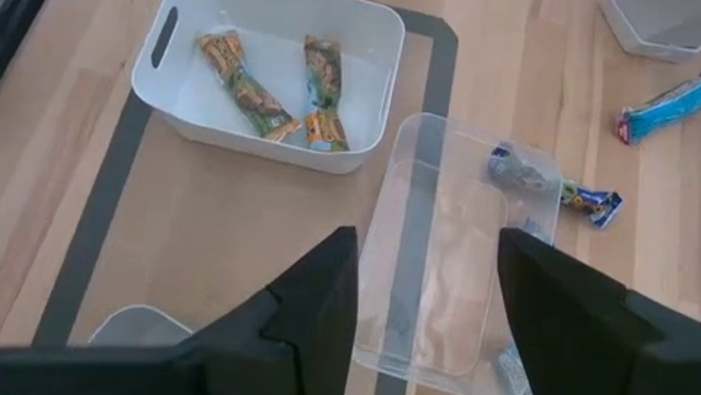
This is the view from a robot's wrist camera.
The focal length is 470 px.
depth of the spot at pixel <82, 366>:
3.7 centimeters
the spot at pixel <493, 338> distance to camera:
41.7 centimeters
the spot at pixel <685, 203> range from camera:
46.7 centimeters
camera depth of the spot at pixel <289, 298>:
7.2 centimeters
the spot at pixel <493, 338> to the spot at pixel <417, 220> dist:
12.3 centimeters
